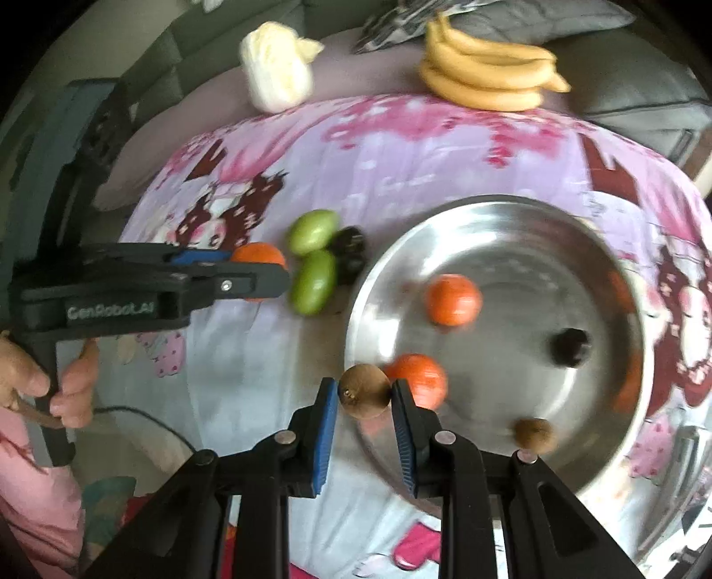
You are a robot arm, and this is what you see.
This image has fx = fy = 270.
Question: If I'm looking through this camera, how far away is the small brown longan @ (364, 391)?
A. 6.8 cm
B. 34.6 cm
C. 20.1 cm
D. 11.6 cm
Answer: D

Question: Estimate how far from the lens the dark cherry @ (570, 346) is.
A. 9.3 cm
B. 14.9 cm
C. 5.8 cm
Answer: B

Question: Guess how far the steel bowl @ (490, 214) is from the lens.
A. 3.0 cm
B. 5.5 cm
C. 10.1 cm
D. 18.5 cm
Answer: D

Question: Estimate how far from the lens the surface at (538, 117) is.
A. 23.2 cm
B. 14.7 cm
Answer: A

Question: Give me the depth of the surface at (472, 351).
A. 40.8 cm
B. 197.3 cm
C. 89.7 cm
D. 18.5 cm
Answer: D

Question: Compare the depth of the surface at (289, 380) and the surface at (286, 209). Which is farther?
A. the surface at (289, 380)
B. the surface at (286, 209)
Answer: B

